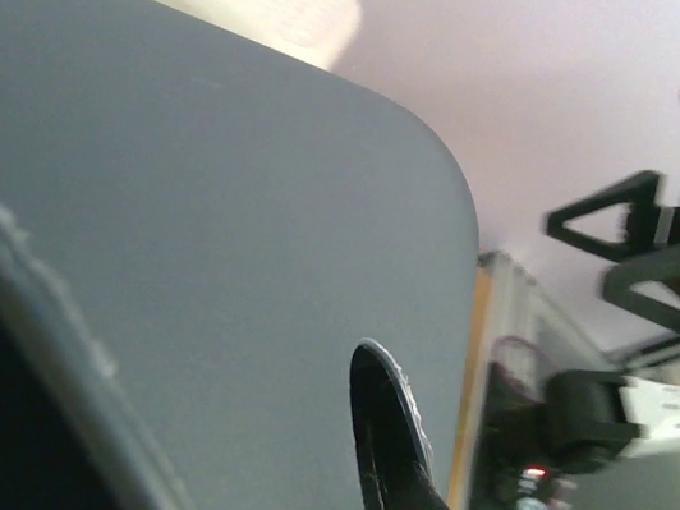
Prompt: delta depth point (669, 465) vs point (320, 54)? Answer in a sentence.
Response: Relative to the camera, point (669, 465) is deeper than point (320, 54) by 33.9 centimetres.

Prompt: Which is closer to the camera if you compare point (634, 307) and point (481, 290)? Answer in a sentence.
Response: Weighing point (634, 307) against point (481, 290) for camera distance, the nearer is point (634, 307).

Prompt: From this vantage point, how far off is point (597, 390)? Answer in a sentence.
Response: Point (597, 390) is at a depth of 45.9 centimetres.

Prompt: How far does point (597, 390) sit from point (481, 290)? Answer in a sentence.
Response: As the crow flies, point (481, 290) to point (597, 390) is 23.6 centimetres.

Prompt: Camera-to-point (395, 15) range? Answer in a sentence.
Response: Point (395, 15) sits 60.4 centimetres from the camera.

